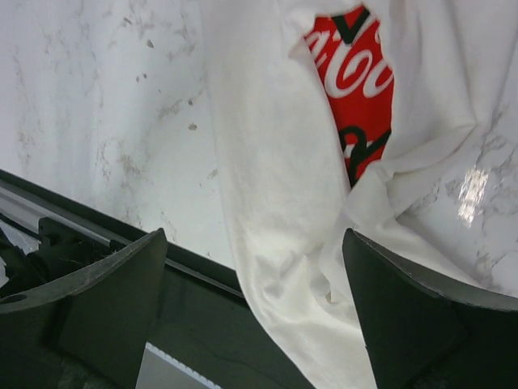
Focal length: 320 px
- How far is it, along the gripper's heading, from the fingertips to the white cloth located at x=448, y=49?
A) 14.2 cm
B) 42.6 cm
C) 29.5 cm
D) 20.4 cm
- A
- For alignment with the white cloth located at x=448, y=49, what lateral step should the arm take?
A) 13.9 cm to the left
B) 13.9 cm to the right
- B
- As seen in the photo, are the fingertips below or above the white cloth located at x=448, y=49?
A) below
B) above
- A
